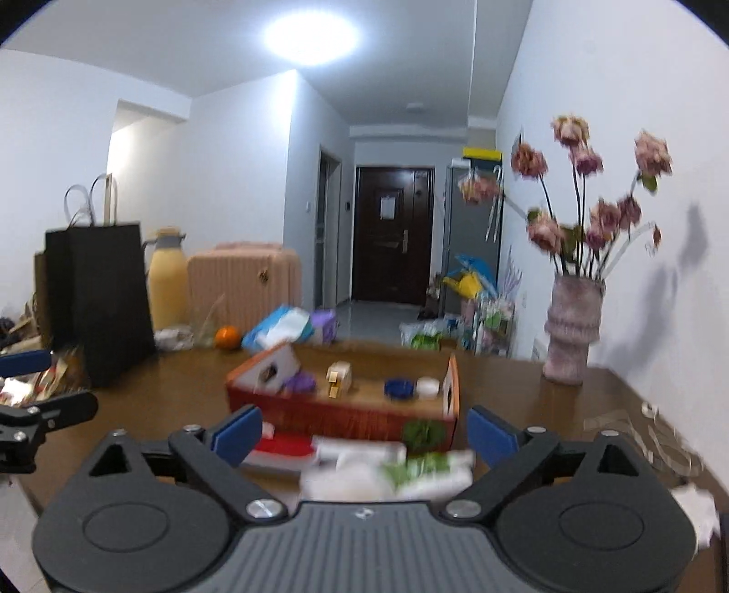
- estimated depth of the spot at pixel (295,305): 0.89 metres.
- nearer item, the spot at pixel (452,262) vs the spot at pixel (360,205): The spot at pixel (452,262).
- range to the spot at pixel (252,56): 2.20 metres.
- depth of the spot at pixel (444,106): 3.38 metres.
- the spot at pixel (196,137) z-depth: 2.95 metres.
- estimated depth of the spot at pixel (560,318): 0.65 metres.
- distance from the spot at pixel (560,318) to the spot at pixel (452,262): 2.62 metres.
